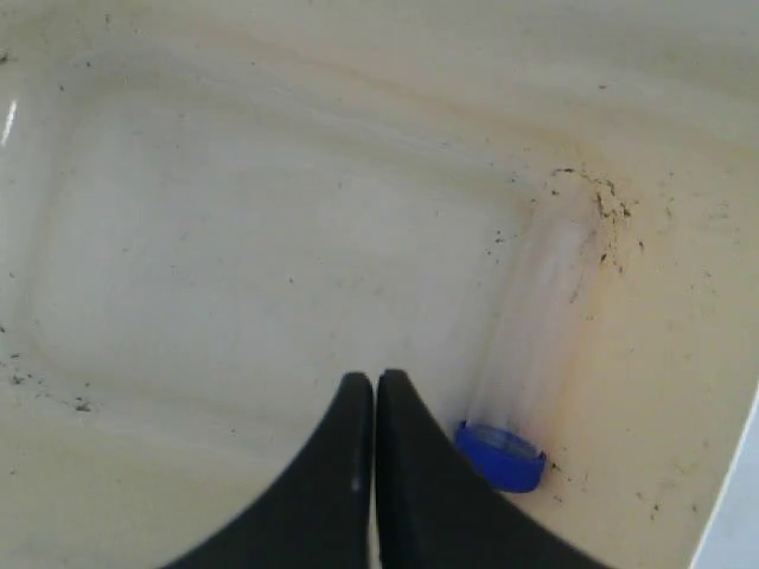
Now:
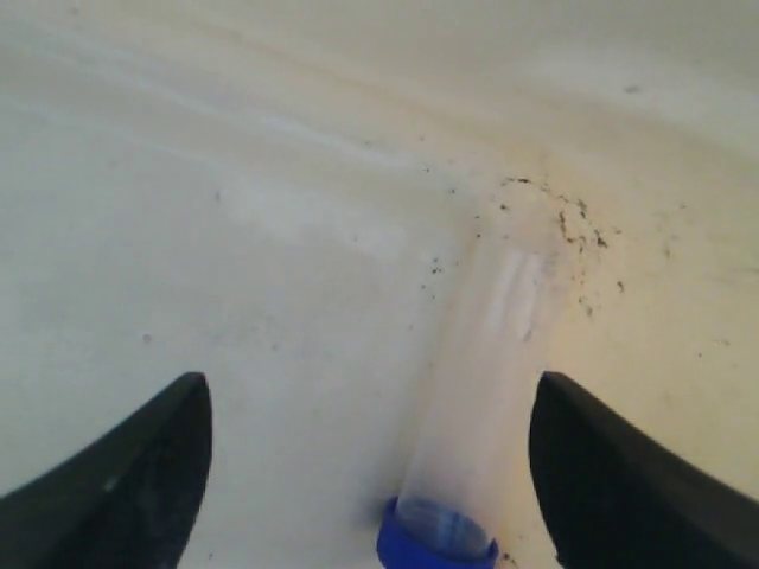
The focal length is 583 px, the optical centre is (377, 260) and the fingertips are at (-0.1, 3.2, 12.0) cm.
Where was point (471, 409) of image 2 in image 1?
[524, 351]
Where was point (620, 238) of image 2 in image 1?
[638, 207]
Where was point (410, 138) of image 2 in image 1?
[478, 139]
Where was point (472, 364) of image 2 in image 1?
[527, 315]
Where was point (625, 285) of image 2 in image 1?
[644, 244]
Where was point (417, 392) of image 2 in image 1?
[484, 336]
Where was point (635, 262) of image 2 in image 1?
[649, 225]
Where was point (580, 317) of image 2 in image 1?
[614, 275]
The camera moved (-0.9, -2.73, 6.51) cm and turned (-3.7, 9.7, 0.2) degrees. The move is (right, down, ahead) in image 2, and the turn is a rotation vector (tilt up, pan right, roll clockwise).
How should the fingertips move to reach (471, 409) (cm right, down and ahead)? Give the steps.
Same point in image 1: (524, 351)
Lens distortion: small
With the camera's turn undone = (524, 351) rotated by (3.7, -9.7, -0.2) degrees = (422, 310)
Shift in y = 310 − 409 = -99 px
Pixels from centre = 310 − 260 = 50 px
Depth = (focal length × move down − pixels from centre × move ahead) ÷ shift = (583 × (-2.73) − 50 × 6.51) ÷ (-99) = (-1591.59 − 325.5) ÷ (-99) = -1917.09 ÷ (-99) = 19.4 cm
Right of the camera = (x − centre x) × depth ÷ focal length = (471 − 377) × 19.4 ÷ 583 = 3.1 cm
Down from the camera = (y − centre y) × depth ÷ focal length = (409 − 260) × 19.4 ÷ 583 = 5.0 cm
From the fingertips = (right, down, depth) − fingertips = (3.1, 5.0, 19.4) − (-0.1, 3.2, 12.0) = (3.2, 1.8, 7.4) cm
Is that point where the fingertips would close? no
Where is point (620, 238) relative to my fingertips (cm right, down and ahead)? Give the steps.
Same point in image 1: (638, 207)
Lens distortion: small
With the camera's turn undone = (638, 207) rotated by (3.7, -9.7, -0.2) degrees = (528, 172)
Shift in x = 528 − 620 = -92 px
Pixels from centre = 528 − 377 = 151 px
Depth = (focal length × move right − pixels from centre × move ahead) ÷ shift = (583 × (-0.9) − 151 × 6.51) ÷ (-92) = (-524.7 − 983.01) ÷ (-92) = -1507.71 ÷ (-92) = 16.4 cm
Right of the camera = (x − centre x) × depth ÷ focal length = (620 − 377) × 16.4 ÷ 583 = 6.8 cm
Down from the camera = (y − centre y) × depth ÷ focal length = (238 − 260) × 16.4 ÷ 583 = -0.6 cm
From the fingertips = (right, down, depth) − fingertips = (6.8, -0.6, 16.4) − (-0.1, 3.2, 12.0) = (6.9, -3.8, 4.4) cm
Is that point where the fingertips would close? no
